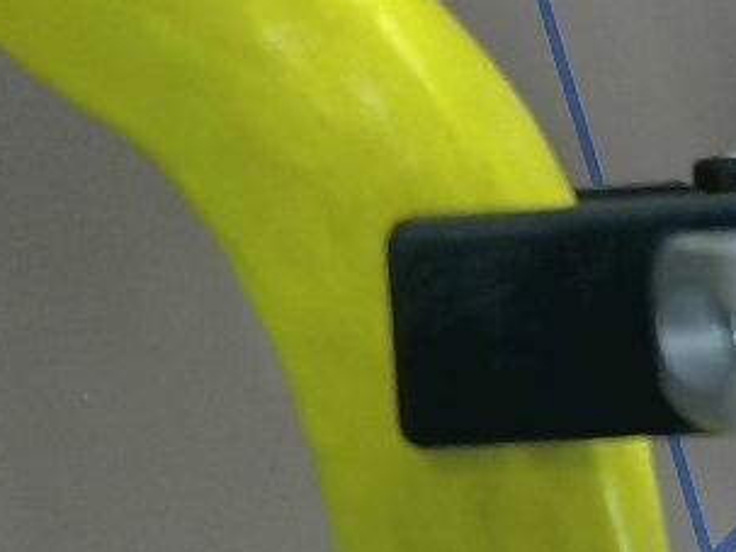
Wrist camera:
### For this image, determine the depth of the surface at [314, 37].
116 mm

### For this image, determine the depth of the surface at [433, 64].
118 mm

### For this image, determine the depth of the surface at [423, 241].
102 mm

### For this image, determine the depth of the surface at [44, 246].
350 mm

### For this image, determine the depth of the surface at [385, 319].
117 mm

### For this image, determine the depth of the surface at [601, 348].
97 mm

